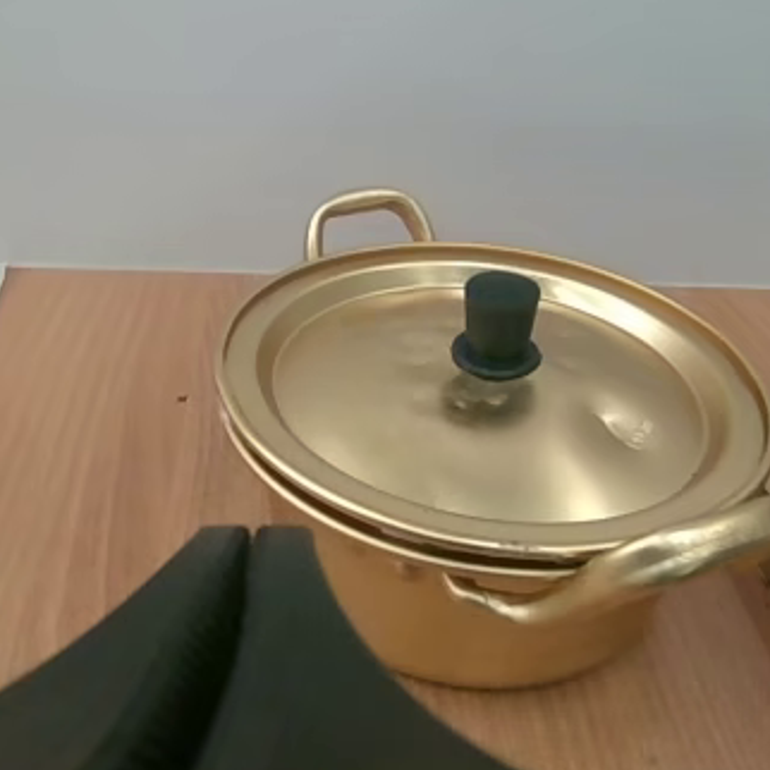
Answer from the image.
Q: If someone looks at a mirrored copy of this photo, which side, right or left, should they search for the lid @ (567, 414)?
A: Left.
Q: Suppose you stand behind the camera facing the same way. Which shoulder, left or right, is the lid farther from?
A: Left.
